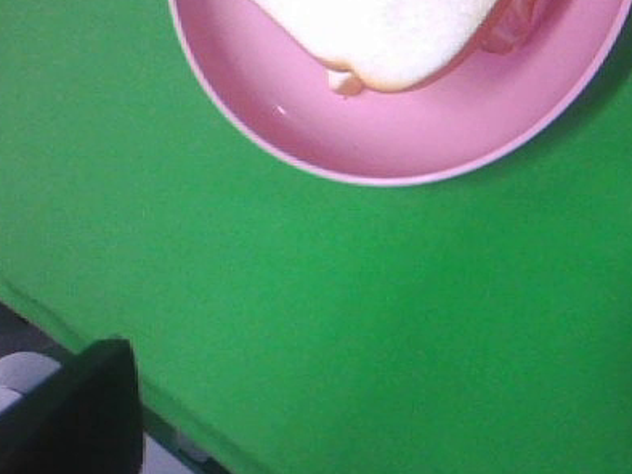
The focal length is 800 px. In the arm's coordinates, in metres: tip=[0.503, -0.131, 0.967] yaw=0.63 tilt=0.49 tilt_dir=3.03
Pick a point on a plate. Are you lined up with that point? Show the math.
Plate: pixel (438, 130)
Spot straight below the gripper: (574, 236)
Gap right in the image ≈ -0.056 m
Gap up in the image ≈ 0.043 m
Image right, in the arm's axes = (cos(yaw), sin(yaw)) = (cos(0.63), sin(0.63)) = (0.808, 0.589)
Image up, in the arm's axes = (-sin(yaw), cos(yaw)) = (-0.589, 0.808)
Move = gap right · image right + gap up · image up = -0.056 · (0.808, 0.589) + 0.043 · (-0.589, 0.808) = (-0.071, 0.002) m
Target = tip + move = (0.503, -0.131) + (-0.071, 0.002) = (0.432, -0.129) m
Length of the move = √((-0.071)² + 0.002²) = 0.071 m
Lined up (within 0.02 m)? 0.071 ≥ 0.02, so no
